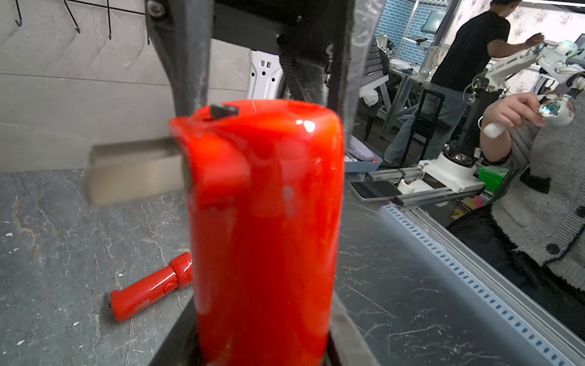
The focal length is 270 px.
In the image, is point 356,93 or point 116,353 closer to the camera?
point 356,93

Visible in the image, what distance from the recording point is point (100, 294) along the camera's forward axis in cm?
38.7

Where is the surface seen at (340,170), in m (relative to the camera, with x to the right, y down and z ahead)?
(0.011, -0.003, 0.063)

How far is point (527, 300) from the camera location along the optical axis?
619 mm

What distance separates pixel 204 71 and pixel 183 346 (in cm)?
8.2

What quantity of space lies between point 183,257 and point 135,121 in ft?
1.361

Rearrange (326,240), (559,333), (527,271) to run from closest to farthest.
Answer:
1. (326,240)
2. (559,333)
3. (527,271)

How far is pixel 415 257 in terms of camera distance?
2.095ft

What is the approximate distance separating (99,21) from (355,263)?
717mm

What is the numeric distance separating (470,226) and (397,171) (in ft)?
0.775

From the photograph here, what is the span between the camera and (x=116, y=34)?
0.524 meters

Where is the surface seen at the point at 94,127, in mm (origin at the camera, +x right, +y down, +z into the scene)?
(-496, -130, 606)

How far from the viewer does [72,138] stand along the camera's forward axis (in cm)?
59.6

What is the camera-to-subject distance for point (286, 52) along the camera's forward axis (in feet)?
0.464

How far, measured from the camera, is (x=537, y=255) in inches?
29.10

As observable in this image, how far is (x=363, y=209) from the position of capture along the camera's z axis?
2.412 ft

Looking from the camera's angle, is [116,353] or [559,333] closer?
[116,353]

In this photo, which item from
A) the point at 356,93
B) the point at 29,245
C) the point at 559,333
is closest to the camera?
the point at 356,93

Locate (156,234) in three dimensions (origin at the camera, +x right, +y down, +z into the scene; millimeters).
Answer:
(-262, 91, 495)

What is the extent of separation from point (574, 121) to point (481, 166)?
259 millimetres

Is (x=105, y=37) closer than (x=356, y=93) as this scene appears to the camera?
No

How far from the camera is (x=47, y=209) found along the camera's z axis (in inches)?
18.46

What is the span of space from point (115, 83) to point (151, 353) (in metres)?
0.541
